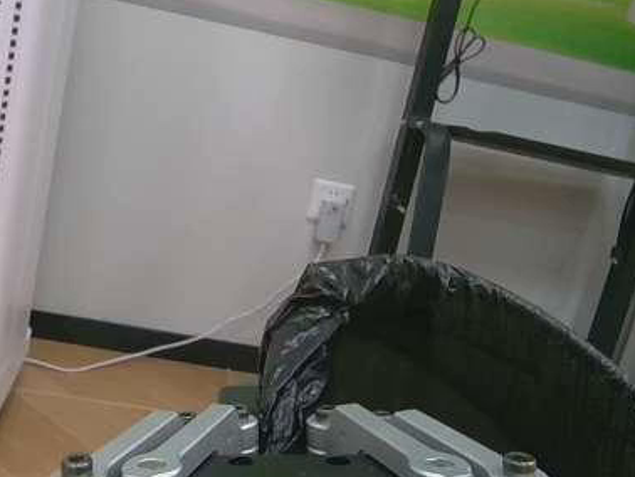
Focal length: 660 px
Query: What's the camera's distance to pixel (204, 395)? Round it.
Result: Roughly 124 centimeters.
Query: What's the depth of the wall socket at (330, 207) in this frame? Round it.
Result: Roughly 134 centimeters.
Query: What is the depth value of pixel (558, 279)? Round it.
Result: Roughly 150 centimeters.
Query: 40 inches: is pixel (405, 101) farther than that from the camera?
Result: Yes.
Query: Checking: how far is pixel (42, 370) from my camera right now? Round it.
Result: Roughly 116 centimeters.
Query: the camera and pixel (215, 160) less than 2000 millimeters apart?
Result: Yes.
